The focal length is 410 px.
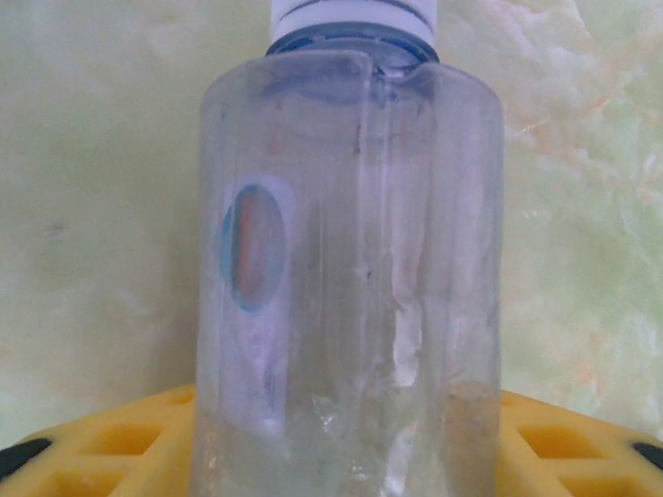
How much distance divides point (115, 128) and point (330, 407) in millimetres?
80

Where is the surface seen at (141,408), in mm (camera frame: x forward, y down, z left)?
(75, 29, 35)

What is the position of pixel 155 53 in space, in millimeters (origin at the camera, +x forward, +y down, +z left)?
(99, -47, 43)

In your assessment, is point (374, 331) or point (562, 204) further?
point (562, 204)

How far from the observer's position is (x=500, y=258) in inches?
5.12

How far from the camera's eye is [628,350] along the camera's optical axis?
149mm

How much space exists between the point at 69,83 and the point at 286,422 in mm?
88

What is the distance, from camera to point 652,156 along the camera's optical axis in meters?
0.16

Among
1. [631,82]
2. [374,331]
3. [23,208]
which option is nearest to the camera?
[374,331]

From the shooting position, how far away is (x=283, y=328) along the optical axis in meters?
0.06

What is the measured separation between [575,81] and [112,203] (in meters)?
0.16

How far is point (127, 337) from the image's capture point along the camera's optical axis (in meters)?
0.09

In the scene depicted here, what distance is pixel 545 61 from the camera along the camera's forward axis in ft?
0.47

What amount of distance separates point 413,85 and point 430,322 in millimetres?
40

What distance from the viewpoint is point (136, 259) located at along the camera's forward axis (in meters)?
0.10

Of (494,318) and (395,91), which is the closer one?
(395,91)

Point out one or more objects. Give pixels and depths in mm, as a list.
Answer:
- white cap (354, 15): 73 mm

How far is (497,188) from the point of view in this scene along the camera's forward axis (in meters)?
0.13
